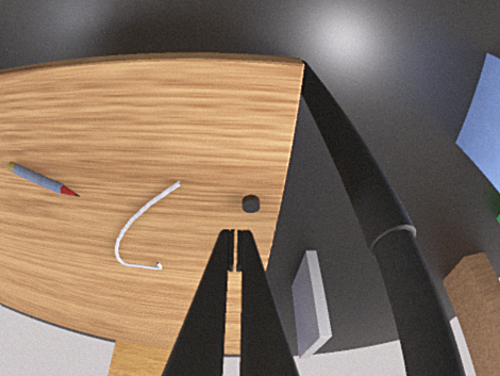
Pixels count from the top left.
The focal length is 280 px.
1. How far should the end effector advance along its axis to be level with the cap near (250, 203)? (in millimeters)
roughly 181 mm
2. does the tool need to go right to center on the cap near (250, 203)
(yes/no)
yes
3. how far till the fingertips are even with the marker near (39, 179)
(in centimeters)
roughly 17.7 cm
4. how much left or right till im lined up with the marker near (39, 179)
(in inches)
11.5 in to the left
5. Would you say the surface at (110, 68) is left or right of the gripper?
left
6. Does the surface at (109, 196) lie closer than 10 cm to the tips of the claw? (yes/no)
no
